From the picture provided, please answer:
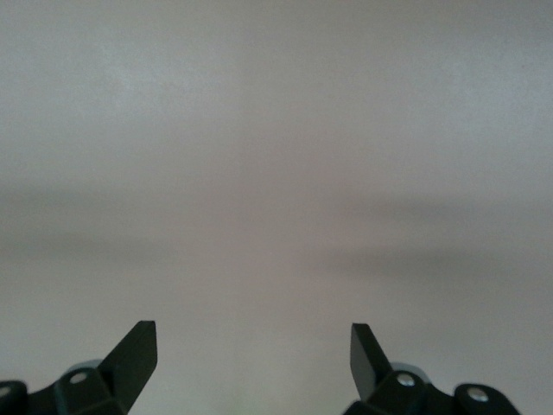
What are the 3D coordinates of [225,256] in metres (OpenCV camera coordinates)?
(-0.084, 0.075, 0.532)

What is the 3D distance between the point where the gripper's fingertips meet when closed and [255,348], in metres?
0.443

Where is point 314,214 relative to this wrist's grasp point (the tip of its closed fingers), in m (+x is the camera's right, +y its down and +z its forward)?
(0.066, -0.051, 0.348)

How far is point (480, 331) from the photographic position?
544 mm

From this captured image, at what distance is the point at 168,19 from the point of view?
45.4cm

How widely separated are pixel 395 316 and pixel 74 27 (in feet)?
2.116

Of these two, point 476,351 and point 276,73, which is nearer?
point 276,73

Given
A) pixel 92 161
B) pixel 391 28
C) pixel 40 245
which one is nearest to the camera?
pixel 391 28

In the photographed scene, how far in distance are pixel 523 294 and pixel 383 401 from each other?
0.572m

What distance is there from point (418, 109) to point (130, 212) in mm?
457

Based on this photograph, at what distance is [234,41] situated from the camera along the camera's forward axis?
0.458 meters

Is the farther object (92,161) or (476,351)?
(476,351)

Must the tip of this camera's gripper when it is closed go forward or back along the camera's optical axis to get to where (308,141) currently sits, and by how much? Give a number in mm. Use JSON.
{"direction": "forward", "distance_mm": 323}

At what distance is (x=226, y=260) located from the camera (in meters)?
0.534

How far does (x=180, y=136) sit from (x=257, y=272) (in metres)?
0.242

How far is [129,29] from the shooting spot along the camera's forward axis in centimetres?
45.9

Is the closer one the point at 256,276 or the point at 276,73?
the point at 276,73

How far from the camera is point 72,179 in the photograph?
0.510 m

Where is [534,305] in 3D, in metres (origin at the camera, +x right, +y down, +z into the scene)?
(0.411, 0.156, 0.533)

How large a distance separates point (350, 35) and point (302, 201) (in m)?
0.240

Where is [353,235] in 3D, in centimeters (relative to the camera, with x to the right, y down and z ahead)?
(11.6, 4.1, 51.7)

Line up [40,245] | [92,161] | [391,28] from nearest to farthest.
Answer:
[391,28], [92,161], [40,245]

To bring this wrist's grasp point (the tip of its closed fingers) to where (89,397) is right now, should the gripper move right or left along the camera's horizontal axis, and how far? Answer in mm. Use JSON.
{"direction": "left", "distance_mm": 44}

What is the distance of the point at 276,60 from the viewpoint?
18.23 inches

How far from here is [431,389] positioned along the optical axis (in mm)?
105

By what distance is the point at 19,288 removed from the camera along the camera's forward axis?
1.826 ft

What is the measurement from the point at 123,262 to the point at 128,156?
0.173 meters
